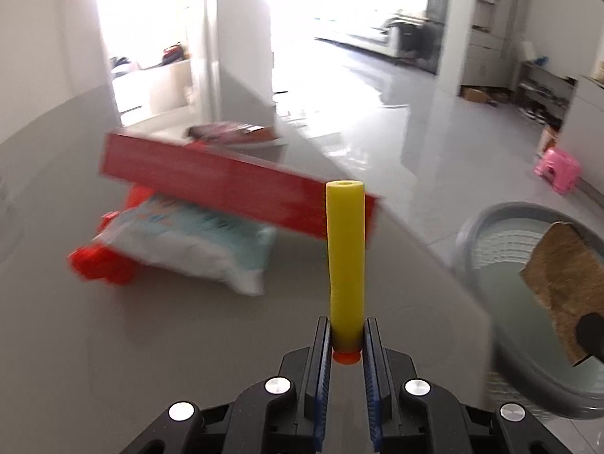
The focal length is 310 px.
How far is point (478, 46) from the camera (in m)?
2.748
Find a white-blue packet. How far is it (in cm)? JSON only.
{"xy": [195, 244], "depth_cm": 16.6}
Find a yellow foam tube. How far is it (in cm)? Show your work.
Pixel: (344, 259)
Endpoints: (329, 273), (365, 273)
Size in pixels = 365 − 329 = 36 px
True size ≈ 1.2 cm
Distance from the camera = focal length × true size / size in pixels = 310 × 1.2 / 36 = 10.3 cm
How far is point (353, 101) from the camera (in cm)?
262.8
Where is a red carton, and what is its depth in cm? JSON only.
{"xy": [225, 178], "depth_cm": 18.3}
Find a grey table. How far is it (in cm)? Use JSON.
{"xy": [93, 366], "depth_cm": 14.5}
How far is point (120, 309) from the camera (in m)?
0.179
